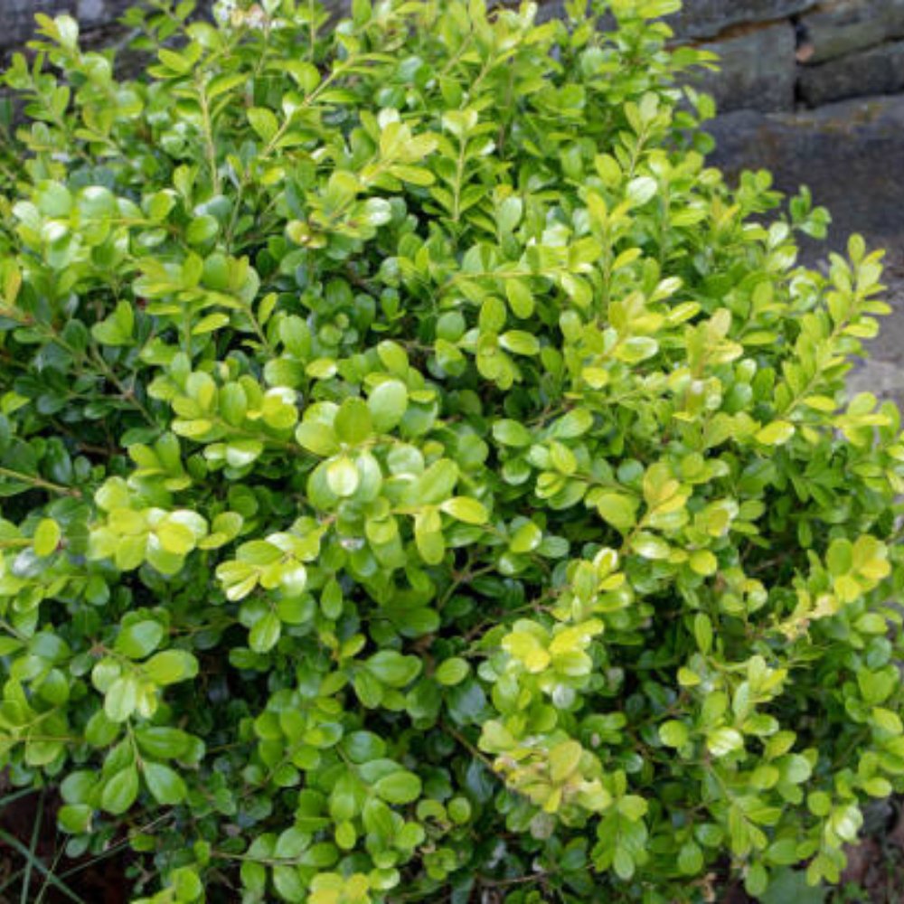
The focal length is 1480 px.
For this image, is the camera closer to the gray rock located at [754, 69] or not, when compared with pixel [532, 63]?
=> nope
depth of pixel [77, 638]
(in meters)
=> About 0.975 meters from the camera.
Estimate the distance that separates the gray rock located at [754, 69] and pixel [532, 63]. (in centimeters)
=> roughly 63.4 centimeters
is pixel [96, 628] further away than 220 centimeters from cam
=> nope
